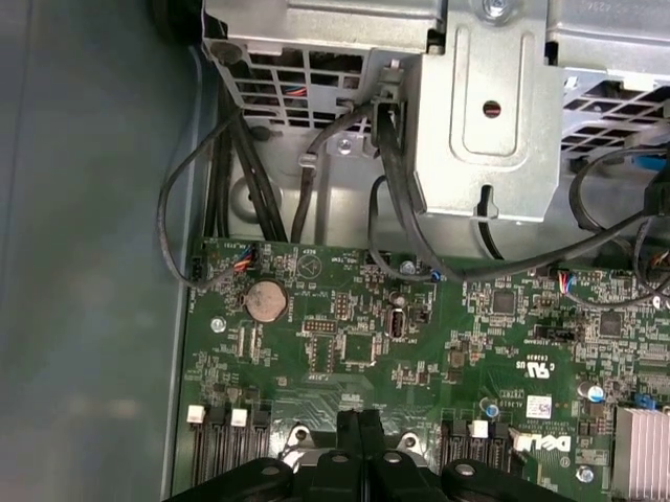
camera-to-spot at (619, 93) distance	155 mm.
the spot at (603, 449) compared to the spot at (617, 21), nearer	The spot at (617, 21).
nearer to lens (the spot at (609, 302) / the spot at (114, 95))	The spot at (114, 95).
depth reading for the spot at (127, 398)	158 mm.
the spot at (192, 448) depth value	207 mm.
